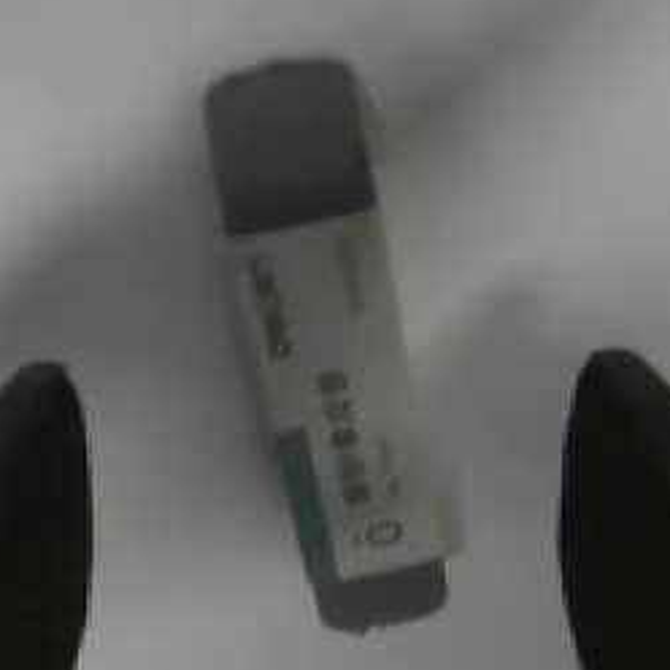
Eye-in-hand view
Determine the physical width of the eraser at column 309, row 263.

15 millimeters.

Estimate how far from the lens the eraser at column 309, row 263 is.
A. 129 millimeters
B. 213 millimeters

A. 129 millimeters

